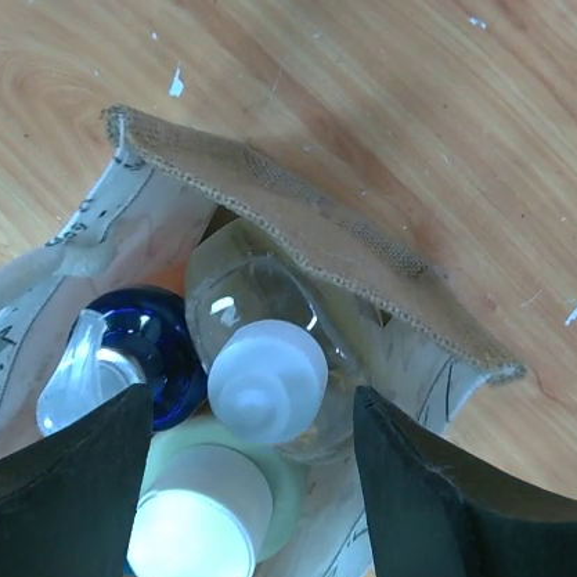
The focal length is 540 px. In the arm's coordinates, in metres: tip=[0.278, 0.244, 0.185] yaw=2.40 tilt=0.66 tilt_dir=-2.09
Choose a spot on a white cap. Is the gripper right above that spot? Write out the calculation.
White cap: pixel (267, 379)
Going straight down, the gripper lands at: (250, 399)
Error right in the picture ≈ 0.007 m
Error up in the picture ≈ 0.010 m
Picture right, in the arm's axes = (cos(yaw), sin(yaw)) = (cos(2.40), sin(2.40)) = (-0.737, 0.675)
Picture up, in the arm's axes = (-sin(yaw), cos(yaw)) = (-0.675, -0.737)
Move = error right · picture right + error up · picture up = 0.007 · (-0.737, 0.675) + 0.010 · (-0.675, -0.737) = (-0.012, -0.003) m
Goal = tip + move = (0.278, 0.244) + (-0.012, -0.003) = (0.266, 0.241) m
Length of the move = √((-0.012)² + (-0.003)²) = 0.012 m
Lined up (within 0.02 m)? 0.012 < 0.02, so yes
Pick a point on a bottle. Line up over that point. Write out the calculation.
Bottle: pixel (282, 339)
Going straight down, the gripper lands at: (250, 399)
Error right in the picture ≈ 0.010 m
Error up in the picture ≈ 0.019 m
Picture right, in the arm's axes = (cos(yaw), sin(yaw)) = (cos(2.40), sin(2.40)) = (-0.737, 0.675)
Picture up, in the arm's axes = (-sin(yaw), cos(yaw)) = (-0.675, -0.737)
Move = error right · picture right + error up · picture up = 0.010 · (-0.737, 0.675) + 0.019 · (-0.675, -0.737) = (-0.020, -0.007) m
Goal = tip + move = (0.278, 0.244) + (-0.020, -0.007) = (0.258, 0.237) m
Length of the move = √((-0.020)² + (-0.007)²) = 0.021 m
Lined up already (within 0.02 m)? 0.021 ≥ 0.02, so no
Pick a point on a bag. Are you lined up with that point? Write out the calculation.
Bag: pixel (144, 215)
Going straight down, the gripper lands at: (250, 399)
Error right in the picture ≈ -0.046 m
Error up in the picture ≈ 0.049 m
Picture right, in the arm's axes = (cos(yaw), sin(yaw)) = (cos(2.40), sin(2.40)) = (-0.737, 0.675)
Picture up, in the arm's axes = (-sin(yaw), cos(yaw)) = (-0.675, -0.737)
Move = error right · picture right + error up · picture up = -0.046 · (-0.737, 0.675) + 0.049 · (-0.675, -0.737) = (0.001, -0.067) m
Goal = tip + move = (0.278, 0.244) + (0.001, -0.067) = (0.279, 0.177) m
Length of the move = √(0.001² + (-0.067)²) = 0.067 m
Lined up (within 0.02 m)? 0.067 ≥ 0.02, so no
